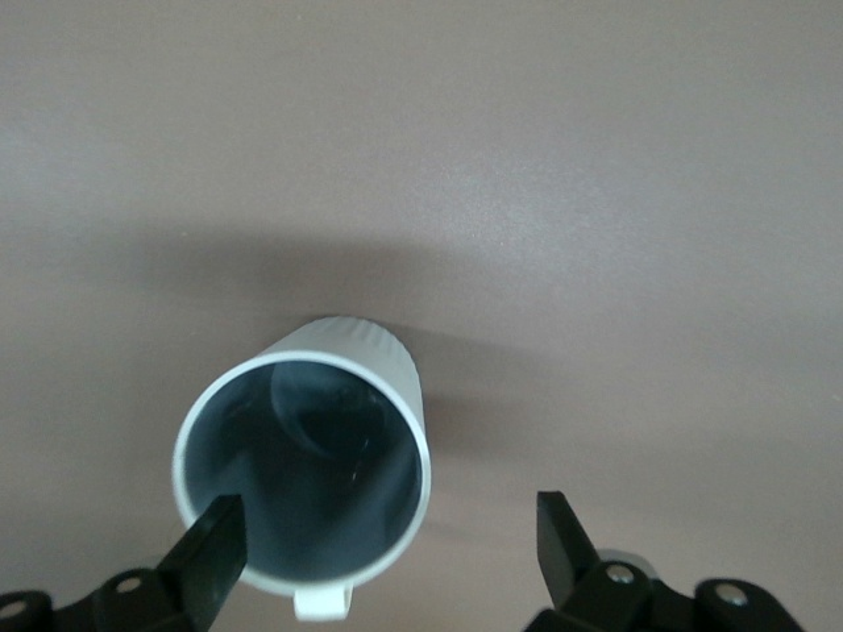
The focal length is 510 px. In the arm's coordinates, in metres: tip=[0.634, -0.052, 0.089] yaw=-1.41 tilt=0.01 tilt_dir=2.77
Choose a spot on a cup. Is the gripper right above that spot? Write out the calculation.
Cup: pixel (308, 431)
Going straight down, the gripper lands at: (400, 425)
Error right in the picture ≈ -0.044 m
Error up in the picture ≈ -0.004 m
Picture right, in the arm's axes = (cos(yaw), sin(yaw)) = (cos(-1.41), sin(-1.41)) = (0.160, -0.987)
Picture up, in the arm's axes = (-sin(yaw), cos(yaw)) = (0.987, 0.160)
Move = error right * picture right + error up * picture up = -0.044 * (0.160, -0.987) + (-0.004) * (0.987, 0.160) = (-0.011, 0.043) m
New position = tip + move = (0.634, -0.052) + (-0.011, 0.043) = (0.623, -0.009) m
Distance to move = sqrt((-0.011)^2 + 0.043^2) = 0.044 m
Lined up (within 0.02 m)? 0.044 >= 0.02, so no
